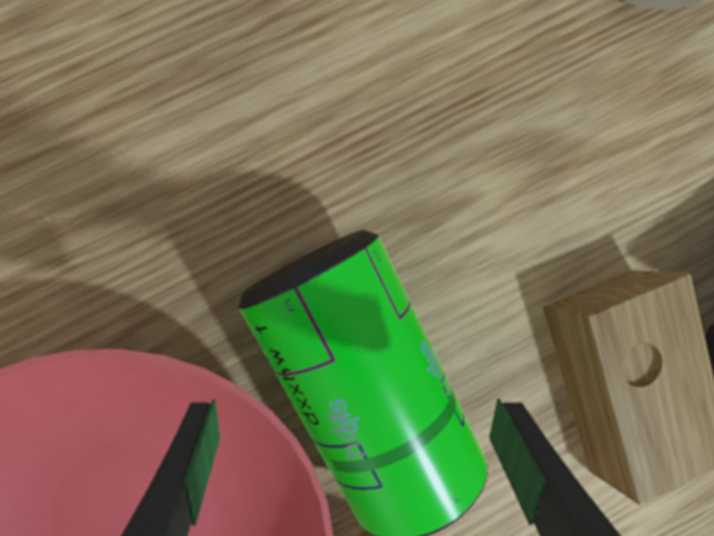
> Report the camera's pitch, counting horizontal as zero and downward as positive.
77 degrees
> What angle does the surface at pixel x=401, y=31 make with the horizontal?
0 degrees
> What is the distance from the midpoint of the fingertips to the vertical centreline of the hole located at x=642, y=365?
157 millimeters
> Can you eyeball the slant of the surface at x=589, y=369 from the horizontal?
90 degrees
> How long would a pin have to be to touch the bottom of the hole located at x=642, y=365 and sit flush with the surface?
4 millimeters
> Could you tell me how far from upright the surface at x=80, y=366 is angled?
31 degrees
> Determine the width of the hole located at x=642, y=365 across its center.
22 millimeters
